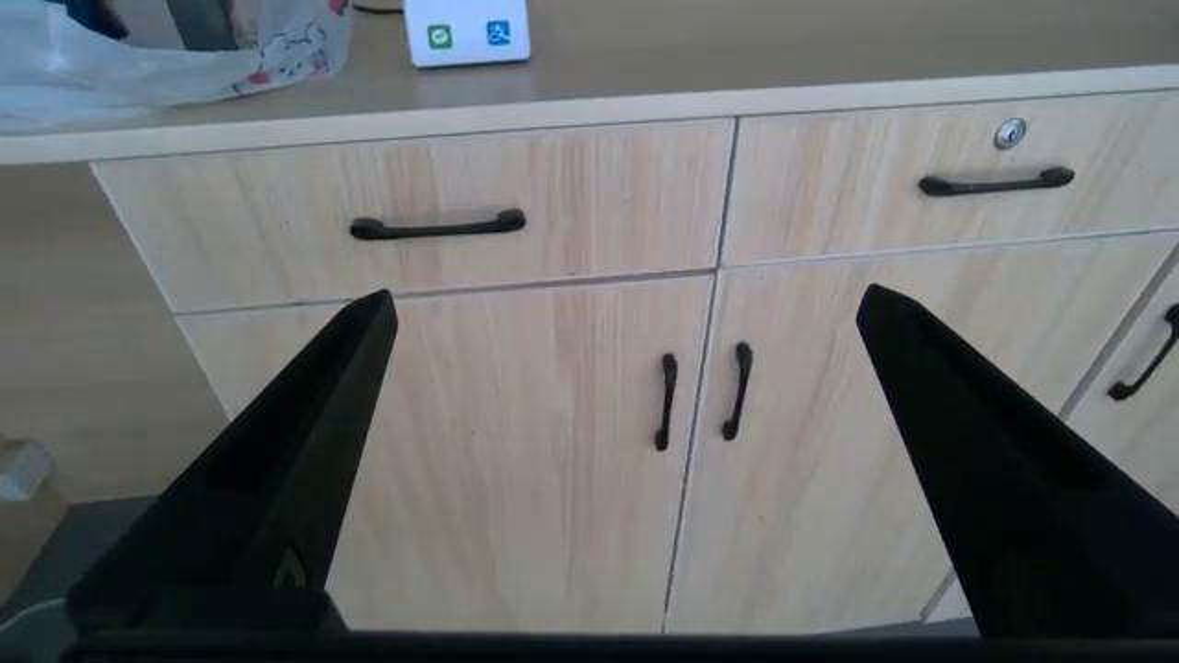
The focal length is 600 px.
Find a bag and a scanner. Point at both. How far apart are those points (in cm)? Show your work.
Bag: at (166, 67), depth ~ 36.5 cm
Scanner: at (466, 30), depth ~ 45.4 cm
Difference across the image ~ 17.9 cm
Depth difference = 45.4 - 36.5 = 8.9 cm
Distance = sqrt(difference across the image**2 + depth difference**2) = sqrt(17.9**2 + 8.9**2) = 20.0 cm
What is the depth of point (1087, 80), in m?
0.456
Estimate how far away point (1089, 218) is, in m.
0.555
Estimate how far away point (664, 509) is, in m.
0.755
